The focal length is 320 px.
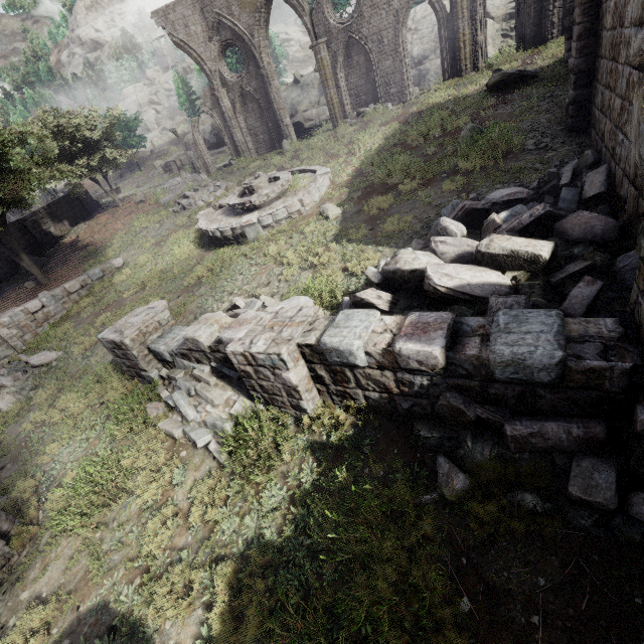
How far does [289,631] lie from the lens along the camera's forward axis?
12.3 feet

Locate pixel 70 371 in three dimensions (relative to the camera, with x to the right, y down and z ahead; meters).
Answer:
(-8.33, 1.65, 10.69)

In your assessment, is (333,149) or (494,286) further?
(333,149)

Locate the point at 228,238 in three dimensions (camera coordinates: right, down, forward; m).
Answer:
(-3.70, -3.30, 12.80)

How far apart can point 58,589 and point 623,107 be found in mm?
12051

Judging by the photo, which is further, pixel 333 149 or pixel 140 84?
pixel 140 84

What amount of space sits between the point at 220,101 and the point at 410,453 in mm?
27059

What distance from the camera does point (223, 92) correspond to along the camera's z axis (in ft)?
75.0

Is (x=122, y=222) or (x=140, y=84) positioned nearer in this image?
(x=122, y=222)

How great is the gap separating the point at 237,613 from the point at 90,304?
14.5 m

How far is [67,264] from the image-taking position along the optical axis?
821 inches

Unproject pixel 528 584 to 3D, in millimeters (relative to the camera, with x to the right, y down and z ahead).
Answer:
(2095, 2655, 3262)

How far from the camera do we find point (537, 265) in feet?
15.5

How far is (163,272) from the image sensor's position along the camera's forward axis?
13.8m

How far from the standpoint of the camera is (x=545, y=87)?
37.7ft

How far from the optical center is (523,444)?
3.86m

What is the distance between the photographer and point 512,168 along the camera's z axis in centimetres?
866

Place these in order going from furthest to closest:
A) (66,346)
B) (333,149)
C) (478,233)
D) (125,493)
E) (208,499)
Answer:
(333,149), (66,346), (478,233), (125,493), (208,499)

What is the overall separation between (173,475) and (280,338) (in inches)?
130

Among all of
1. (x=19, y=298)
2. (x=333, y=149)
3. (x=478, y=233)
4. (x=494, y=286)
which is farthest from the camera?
(x=19, y=298)

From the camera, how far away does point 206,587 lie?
4.42 meters

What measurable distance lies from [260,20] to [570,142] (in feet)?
67.4

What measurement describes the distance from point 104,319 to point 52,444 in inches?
221
